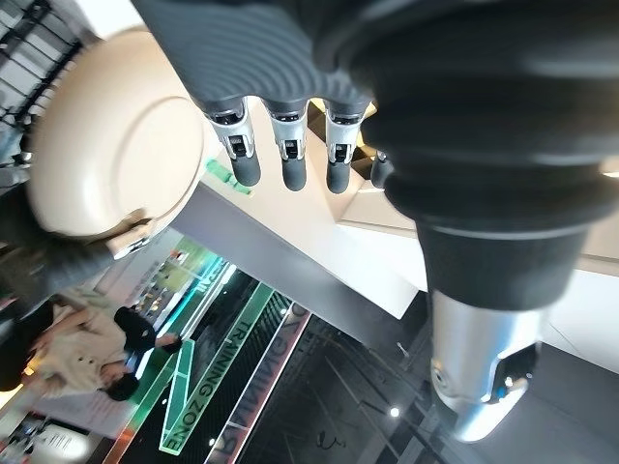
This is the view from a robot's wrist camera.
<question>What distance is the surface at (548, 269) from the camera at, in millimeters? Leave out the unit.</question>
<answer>62</answer>
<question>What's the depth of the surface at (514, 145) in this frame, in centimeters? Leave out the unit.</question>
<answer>4.9</answer>
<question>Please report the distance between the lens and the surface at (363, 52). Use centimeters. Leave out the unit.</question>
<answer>5.5</answer>
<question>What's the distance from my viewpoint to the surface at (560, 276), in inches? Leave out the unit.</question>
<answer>2.5</answer>
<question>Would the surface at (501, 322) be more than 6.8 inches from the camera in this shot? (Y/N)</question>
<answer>N</answer>
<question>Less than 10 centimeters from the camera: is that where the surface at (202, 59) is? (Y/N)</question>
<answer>Y</answer>
